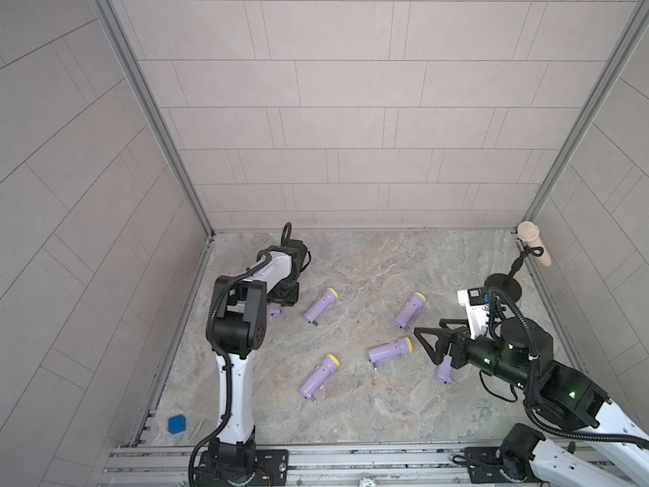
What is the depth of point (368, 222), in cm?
122.7
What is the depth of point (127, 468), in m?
0.733
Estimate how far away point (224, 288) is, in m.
0.590
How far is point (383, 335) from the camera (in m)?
0.948
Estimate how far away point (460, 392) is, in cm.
84.8
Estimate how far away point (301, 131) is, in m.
0.951
